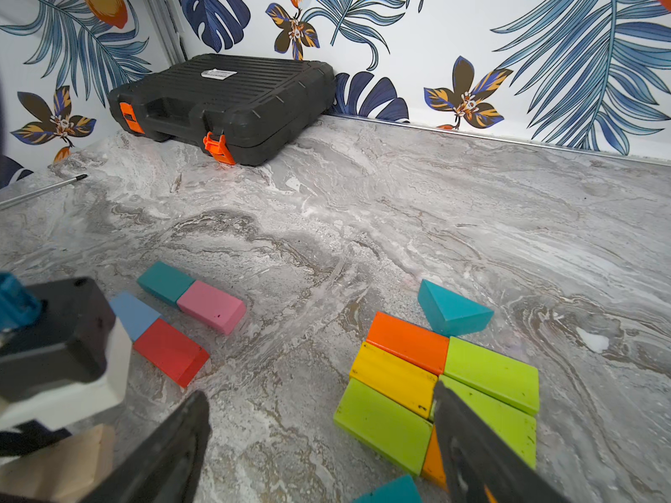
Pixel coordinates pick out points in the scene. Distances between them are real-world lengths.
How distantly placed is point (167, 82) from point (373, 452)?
0.657 meters

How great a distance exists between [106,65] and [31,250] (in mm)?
457

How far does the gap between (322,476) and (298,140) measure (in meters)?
0.463

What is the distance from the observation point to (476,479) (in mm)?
81

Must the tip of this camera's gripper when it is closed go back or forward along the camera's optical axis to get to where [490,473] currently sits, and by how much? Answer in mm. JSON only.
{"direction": "back", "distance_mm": 28}

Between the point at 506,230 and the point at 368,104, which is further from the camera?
the point at 368,104

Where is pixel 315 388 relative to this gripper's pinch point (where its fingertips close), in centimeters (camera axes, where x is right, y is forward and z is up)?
(-1.3, 12.7, -5.1)

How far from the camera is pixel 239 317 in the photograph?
262mm

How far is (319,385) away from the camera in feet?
0.735

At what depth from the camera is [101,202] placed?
1.325 feet

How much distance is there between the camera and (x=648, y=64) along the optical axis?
377mm

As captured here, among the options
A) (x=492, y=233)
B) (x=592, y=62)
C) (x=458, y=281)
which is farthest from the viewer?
(x=592, y=62)

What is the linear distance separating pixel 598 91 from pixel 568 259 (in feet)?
0.935

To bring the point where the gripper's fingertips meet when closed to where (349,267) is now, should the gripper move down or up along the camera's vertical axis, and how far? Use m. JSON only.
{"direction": "up", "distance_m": 0.034}

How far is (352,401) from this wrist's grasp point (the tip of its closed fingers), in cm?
11.8

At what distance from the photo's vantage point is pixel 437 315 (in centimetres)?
23.9

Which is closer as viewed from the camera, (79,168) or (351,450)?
(351,450)

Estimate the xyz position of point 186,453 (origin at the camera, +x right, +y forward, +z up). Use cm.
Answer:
(-4.3, 7.9, -5.4)

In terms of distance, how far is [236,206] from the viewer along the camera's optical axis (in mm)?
383

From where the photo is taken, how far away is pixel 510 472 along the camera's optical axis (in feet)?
0.208

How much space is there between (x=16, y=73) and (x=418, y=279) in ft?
2.454

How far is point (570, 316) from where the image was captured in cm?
25.7

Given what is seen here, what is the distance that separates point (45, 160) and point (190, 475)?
73.6 centimetres

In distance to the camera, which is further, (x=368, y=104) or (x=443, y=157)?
(x=368, y=104)

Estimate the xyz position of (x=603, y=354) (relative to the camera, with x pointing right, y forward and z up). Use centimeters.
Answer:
(21.2, 23.4, -7.6)

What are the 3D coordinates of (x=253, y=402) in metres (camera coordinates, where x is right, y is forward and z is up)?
(-0.064, 0.217, -0.109)

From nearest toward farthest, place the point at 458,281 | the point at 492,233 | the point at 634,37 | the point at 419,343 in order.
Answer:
the point at 419,343, the point at 458,281, the point at 492,233, the point at 634,37
